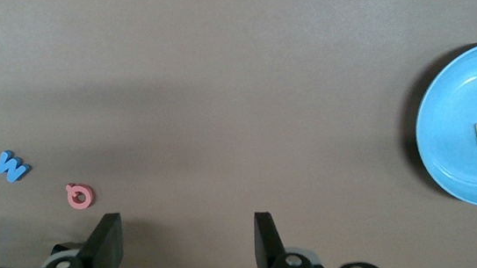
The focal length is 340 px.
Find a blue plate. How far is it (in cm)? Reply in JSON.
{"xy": [455, 104], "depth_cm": 40.0}
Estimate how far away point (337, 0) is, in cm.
40.0
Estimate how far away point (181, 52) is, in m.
0.420
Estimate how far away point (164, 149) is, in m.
0.439
